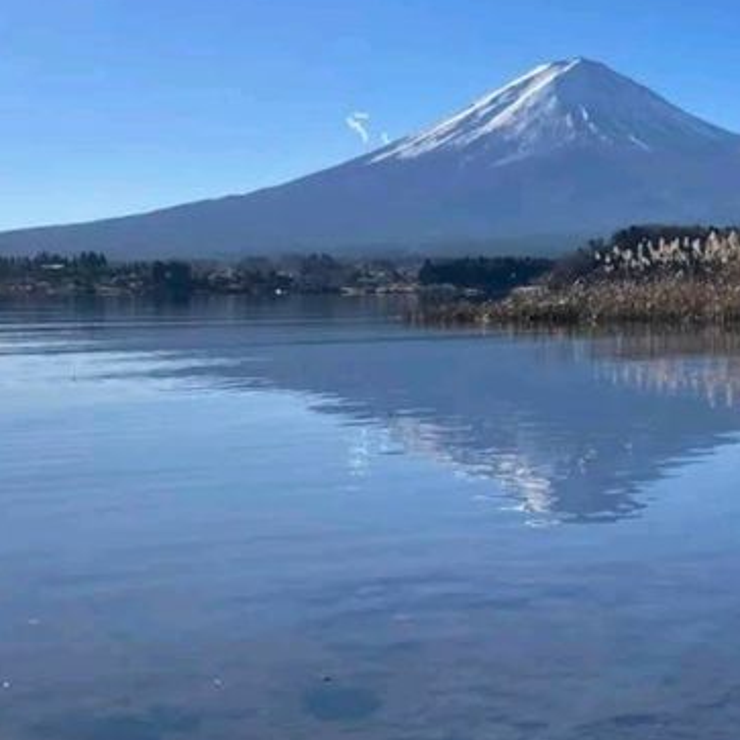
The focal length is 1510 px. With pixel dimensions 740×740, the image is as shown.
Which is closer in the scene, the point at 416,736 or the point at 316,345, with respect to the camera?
the point at 416,736

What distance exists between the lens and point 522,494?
7854 mm

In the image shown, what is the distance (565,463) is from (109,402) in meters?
5.83

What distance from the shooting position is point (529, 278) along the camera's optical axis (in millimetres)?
57302

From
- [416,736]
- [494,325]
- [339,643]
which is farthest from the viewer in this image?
[494,325]

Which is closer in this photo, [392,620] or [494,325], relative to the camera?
[392,620]

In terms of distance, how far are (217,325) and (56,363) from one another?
12.0m

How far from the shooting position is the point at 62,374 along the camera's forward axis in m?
17.2

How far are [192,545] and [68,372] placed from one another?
11.3 meters

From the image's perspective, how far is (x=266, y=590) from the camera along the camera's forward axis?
18.8ft

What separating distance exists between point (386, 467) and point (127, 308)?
3752cm

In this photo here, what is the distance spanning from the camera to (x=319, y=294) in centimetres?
6216

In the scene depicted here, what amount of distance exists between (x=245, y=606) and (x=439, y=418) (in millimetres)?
6287

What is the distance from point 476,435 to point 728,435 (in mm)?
1724

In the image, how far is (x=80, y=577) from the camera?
599 centimetres

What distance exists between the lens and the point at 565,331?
27.1m

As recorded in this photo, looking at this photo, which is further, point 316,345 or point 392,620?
point 316,345

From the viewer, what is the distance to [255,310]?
40453mm

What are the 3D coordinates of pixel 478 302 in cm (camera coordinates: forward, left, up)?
(3907, -279, 174)

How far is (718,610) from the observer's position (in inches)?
208

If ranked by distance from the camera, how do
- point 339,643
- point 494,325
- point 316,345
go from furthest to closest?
1. point 494,325
2. point 316,345
3. point 339,643

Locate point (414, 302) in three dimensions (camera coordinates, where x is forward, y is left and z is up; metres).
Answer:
(45.55, -1.35, 2.03)

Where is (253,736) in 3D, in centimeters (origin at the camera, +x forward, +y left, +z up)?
(402, 31, -97)
